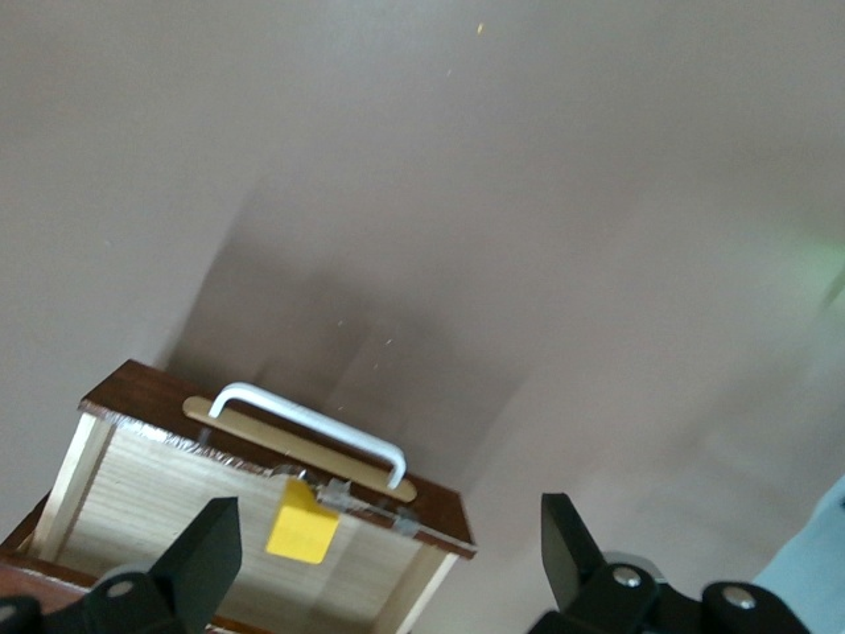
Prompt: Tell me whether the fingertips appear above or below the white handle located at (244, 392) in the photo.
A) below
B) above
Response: A

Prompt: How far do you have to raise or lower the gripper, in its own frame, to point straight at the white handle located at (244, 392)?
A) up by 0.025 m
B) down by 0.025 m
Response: B

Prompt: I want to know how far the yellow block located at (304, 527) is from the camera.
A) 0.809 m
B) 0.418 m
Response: B

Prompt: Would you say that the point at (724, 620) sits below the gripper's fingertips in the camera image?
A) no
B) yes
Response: B

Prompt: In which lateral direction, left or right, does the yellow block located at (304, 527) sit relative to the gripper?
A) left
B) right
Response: A

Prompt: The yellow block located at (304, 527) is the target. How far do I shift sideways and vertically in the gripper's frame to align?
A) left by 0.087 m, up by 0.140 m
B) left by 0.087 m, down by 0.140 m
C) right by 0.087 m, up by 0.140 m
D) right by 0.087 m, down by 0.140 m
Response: B

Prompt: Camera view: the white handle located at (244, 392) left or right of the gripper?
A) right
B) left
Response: B

